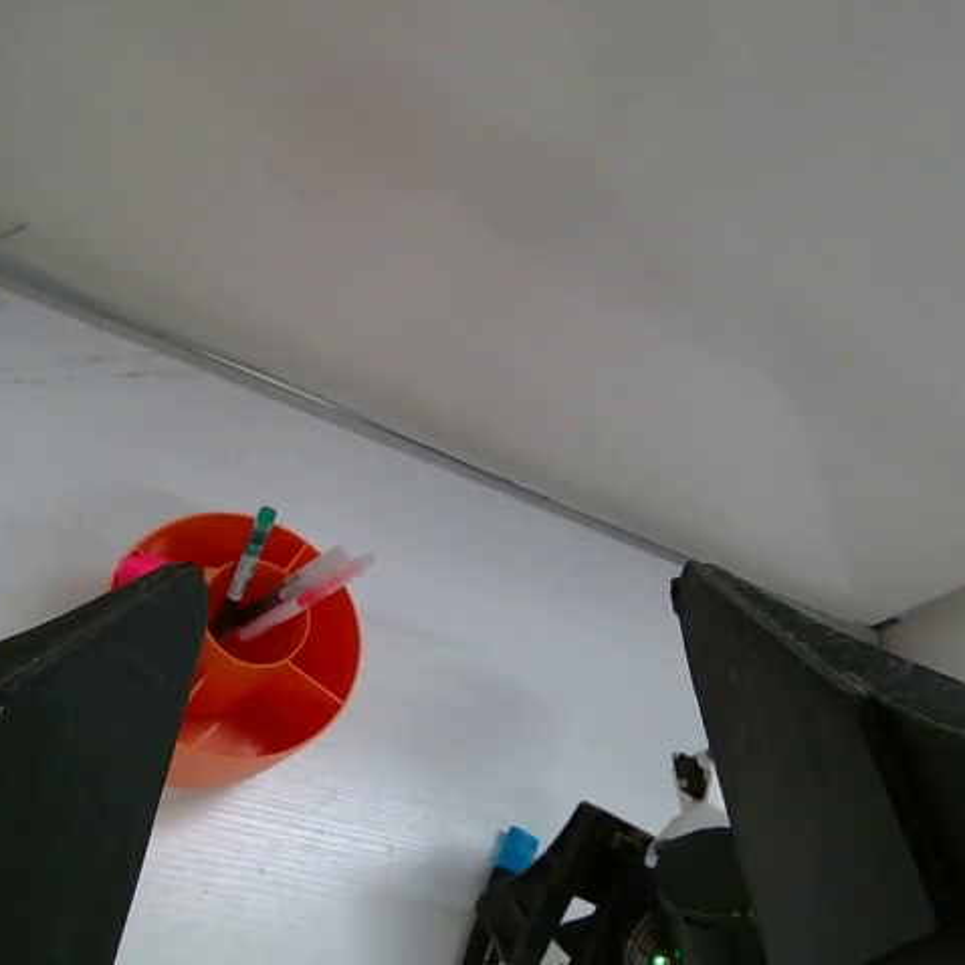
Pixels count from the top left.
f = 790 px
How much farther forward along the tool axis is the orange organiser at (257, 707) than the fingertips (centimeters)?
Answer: 11.6 centimeters
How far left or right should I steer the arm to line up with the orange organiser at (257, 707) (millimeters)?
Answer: 122 millimeters left
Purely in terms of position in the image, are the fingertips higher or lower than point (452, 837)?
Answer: higher
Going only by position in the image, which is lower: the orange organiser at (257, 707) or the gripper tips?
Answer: the orange organiser at (257, 707)
